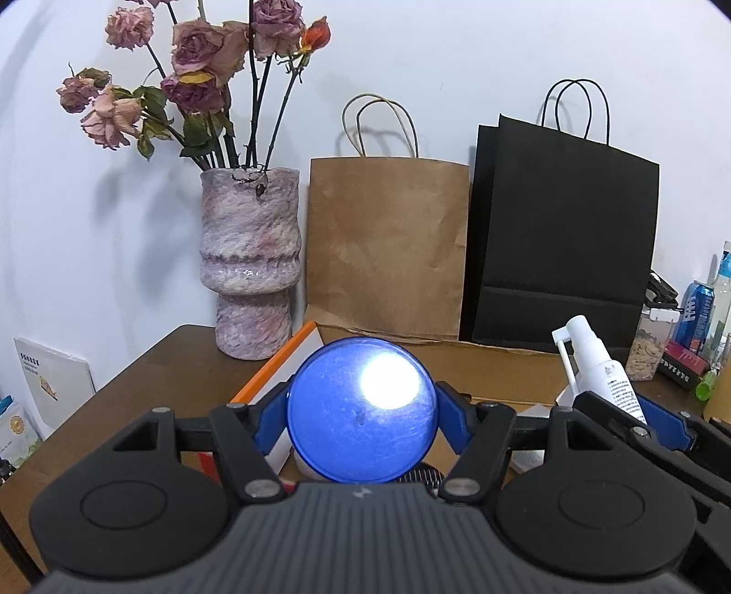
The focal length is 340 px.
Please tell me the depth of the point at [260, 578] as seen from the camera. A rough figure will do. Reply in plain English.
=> In camera coordinates, the point at [260, 578] has a depth of 4 centimetres.
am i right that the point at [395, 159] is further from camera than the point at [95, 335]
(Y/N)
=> N
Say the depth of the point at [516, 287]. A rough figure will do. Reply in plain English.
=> Along the camera's viewing axis, the point at [516, 287] is 36 centimetres out.
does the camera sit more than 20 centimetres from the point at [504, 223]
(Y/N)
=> Y
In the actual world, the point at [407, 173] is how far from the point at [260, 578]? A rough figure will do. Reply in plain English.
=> The Euclidean distance from the point at [407, 173] to the point at [260, 578] measures 40 centimetres.
